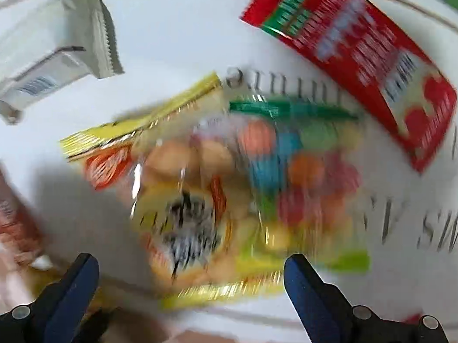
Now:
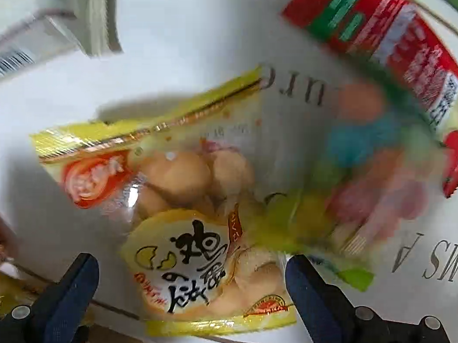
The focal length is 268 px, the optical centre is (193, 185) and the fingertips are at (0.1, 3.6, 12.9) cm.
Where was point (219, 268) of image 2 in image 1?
[211, 232]
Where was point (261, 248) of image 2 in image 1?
[250, 221]
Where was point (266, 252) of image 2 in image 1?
[255, 224]
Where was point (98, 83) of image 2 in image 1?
[108, 98]
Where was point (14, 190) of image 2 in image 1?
[47, 190]
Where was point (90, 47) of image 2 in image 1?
[99, 72]
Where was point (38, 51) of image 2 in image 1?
[59, 77]
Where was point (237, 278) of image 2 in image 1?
[231, 246]
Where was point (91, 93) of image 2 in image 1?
[103, 106]
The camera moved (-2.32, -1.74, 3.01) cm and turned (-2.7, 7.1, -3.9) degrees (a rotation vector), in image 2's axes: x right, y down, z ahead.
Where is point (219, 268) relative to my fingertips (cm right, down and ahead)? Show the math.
Match in image 1: (211, 232)
Lens distortion: small
Without the rotation = (211, 232) rotated by (2.7, -7.1, 3.9) degrees = (175, 219)
Disparity in y = 219 - 268 = -49 px
Pixels from centre = 219 - 185 = 34 px
Depth = (focal length · move down - pixels from centre · move ahead) / disparity = (268 · (-1.74) - 34 · 3.01) / (-49) = (-466.32 - 102.34) / (-49) = -568.66 / (-49) = 11.6 cm
Right of the camera = (x - centre x) · depth / focal length = (219 - 193) · 11.6 / 268 = 1.1 cm
Down from the camera = (y - centre y) · depth / focal length = (268 - 185) · 11.6 / 268 = 3.6 cm
From the fingertips = (right, down, depth) - fingertips = (1.1, 3.6, 11.6) - (0.1, 3.6, 12.9) = (1.0, 0.0, -1.3) cm
Is that point where the fingertips would close? yes
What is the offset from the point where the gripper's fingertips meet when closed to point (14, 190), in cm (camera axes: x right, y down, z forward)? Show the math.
Match in image 1: (47, 190)
Lens distortion: large, but it mostly cancels out here
Without the rotation = (47, 190) rotated by (2.7, -7.1, 3.9) degrees = (1, 165)
Disparity in y = 165 - 190 = -25 px
Pixels from centre = 165 - 185 = -20 px
Depth = (focal length · move down - pixels from centre · move ahead) / disparity = (268 · (-1.74) - (-20) · 3.01) / (-25) = (-466.32 - (-60.2)) / (-25) = -406.12 / (-25) = 16.2 cm
Right of the camera ≈ -12.9 cm
Down from the camera ≈ 0.4 cm
From the fingertips = (right, down, depth) - fingertips = (-12.9, 0.4, 16.2) - (0.1, 3.6, 12.9) = (-13.0, -3.2, 3.3) cm
Is that point where the fingertips would close? no
